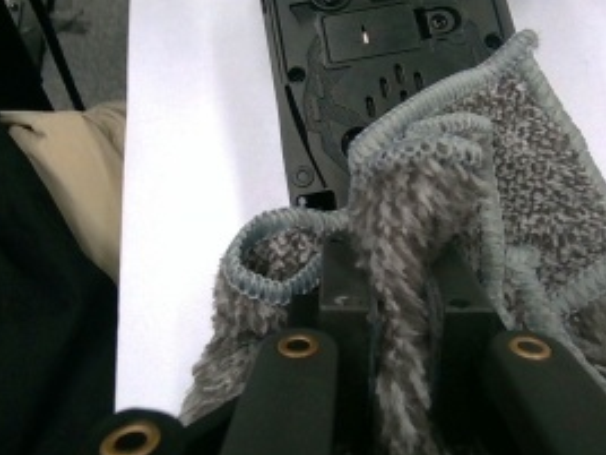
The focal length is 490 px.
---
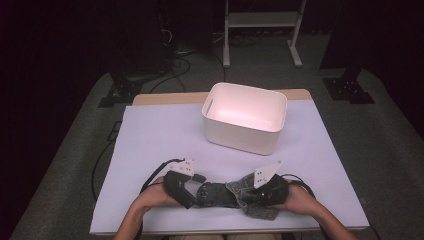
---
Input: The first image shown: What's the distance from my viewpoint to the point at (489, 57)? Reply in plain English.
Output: Relative to the camera, the point at (489, 57) sits at a depth of 10.5 cm.
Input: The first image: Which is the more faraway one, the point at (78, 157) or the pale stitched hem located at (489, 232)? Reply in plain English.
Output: Of the point at (78, 157) and the pale stitched hem located at (489, 232), the one sitting further away is the point at (78, 157).
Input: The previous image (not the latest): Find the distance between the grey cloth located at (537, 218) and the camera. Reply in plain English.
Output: The distance between the lens and the grey cloth located at (537, 218) is 9.9 cm.
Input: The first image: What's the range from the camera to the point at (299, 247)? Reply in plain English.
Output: The camera is separated from the point at (299, 247) by 9.4 cm.
